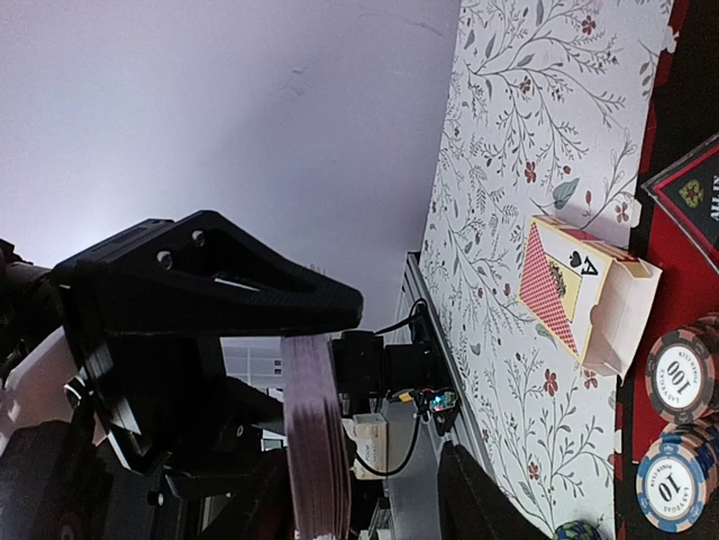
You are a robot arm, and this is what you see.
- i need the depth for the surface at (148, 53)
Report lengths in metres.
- 0.429 metres.
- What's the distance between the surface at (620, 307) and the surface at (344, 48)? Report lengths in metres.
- 0.469 metres.
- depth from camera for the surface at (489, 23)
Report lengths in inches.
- 12.8 inches.
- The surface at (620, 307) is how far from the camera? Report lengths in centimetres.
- 16.9 centimetres.
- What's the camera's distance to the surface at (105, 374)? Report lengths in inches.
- 4.2 inches.
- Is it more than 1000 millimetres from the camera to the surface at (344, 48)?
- No.
